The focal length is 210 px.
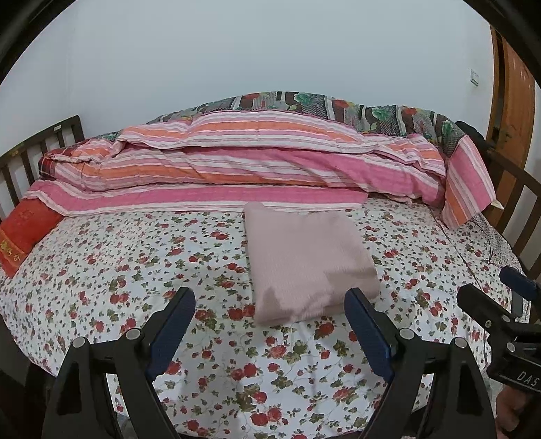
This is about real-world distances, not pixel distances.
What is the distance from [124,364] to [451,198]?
773 mm

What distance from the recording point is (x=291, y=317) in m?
0.268

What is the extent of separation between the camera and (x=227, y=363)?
0.228 m

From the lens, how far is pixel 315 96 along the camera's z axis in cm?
62.4

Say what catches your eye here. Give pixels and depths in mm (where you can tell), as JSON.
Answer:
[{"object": "pale pink ribbed knit garment", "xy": [308, 262], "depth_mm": 323}, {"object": "dark wooden slatted bed rail", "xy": [22, 152]}]

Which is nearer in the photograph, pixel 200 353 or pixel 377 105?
pixel 200 353

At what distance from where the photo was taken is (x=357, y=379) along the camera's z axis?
0.690ft

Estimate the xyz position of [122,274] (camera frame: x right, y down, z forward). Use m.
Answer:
(-0.285, 0.102, 0.327)

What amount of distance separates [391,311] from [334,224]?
19.9 cm

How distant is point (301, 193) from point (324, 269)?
30.6cm

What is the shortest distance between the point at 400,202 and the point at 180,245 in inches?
25.68

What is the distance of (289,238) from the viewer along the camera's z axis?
0.380m

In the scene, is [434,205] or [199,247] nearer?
[199,247]

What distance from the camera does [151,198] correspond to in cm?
55.0

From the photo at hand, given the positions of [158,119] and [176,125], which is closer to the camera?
[176,125]

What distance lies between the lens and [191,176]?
564 mm

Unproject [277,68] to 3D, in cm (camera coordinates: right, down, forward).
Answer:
(2.8, -56.8, 65.5)

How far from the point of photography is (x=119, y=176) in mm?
545
